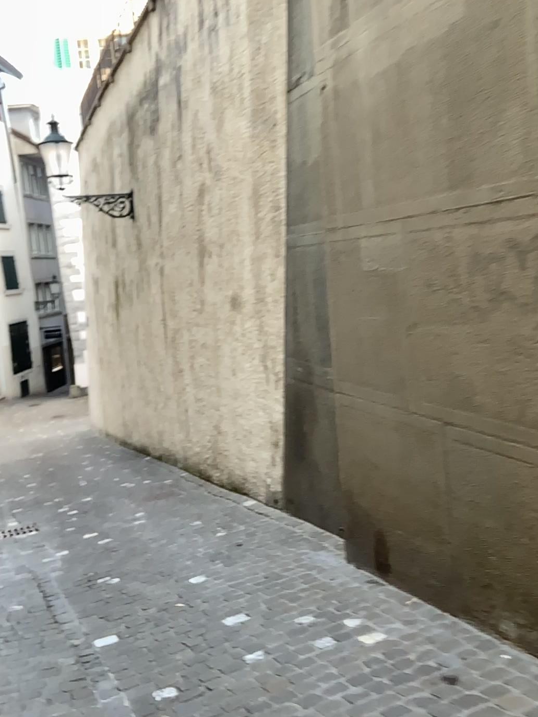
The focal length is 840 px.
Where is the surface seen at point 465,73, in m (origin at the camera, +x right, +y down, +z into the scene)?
(0.75, -1.08, 3.11)

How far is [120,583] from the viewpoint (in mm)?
4894

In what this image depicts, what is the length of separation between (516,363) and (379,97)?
148 centimetres

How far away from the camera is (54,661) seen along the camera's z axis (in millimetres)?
3848

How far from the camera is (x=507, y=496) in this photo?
10.5 feet

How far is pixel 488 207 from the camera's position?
3.09 meters

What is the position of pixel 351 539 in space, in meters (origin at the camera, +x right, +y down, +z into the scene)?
(0.47, 1.02, 4.79)

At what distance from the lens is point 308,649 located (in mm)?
3504

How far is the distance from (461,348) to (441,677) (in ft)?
4.06

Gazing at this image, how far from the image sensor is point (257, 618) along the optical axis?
157 inches

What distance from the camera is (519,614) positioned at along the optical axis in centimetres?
321

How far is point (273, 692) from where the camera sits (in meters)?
3.18

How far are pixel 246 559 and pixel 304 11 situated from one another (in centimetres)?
317

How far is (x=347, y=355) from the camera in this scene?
4550 mm

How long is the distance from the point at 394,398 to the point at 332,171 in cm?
131

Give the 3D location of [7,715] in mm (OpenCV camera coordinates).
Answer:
(-988, 1349, 3325)
